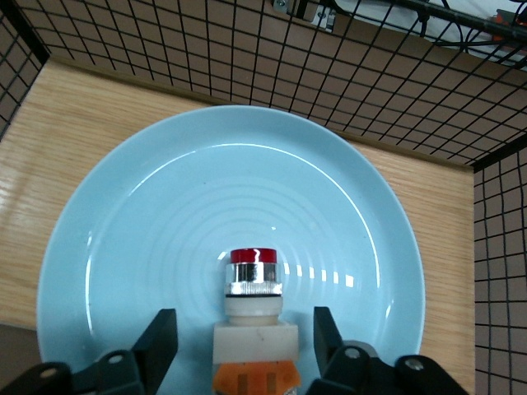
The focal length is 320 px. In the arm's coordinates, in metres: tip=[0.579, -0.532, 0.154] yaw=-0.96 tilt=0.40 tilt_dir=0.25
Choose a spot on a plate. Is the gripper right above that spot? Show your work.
Plate: at (212, 181)
Going straight down, the gripper lands at: (246, 321)
Error right in the image ~ -0.019 m
Error up in the image ~ 0.076 m
Image right, in the arm's axes = (cos(yaw), sin(yaw)) = (cos(-0.96), sin(-0.96)) = (0.574, -0.819)
Image up, in the arm's axes = (-sin(yaw), cos(yaw)) = (0.819, 0.574)
Move = error right * image right + error up * image up = -0.019 * (0.574, -0.819) + 0.076 * (0.819, 0.574) = (0.051, 0.059) m
Target = tip + move = (0.579, -0.532) + (0.051, 0.059) = (0.630, -0.473) m
Distance to move = sqrt(0.051**2 + 0.059**2) = 0.078 m
Lined up (within 0.02 m)? 0.078 >= 0.02, so no
